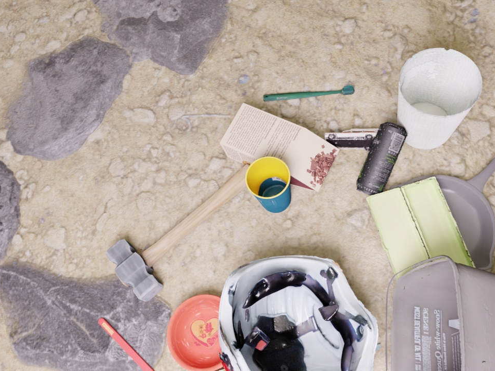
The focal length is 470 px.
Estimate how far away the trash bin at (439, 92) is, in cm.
85.7
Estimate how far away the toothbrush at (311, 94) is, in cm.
98.1
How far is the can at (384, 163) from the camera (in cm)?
87.4
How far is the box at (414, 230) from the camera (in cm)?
82.4
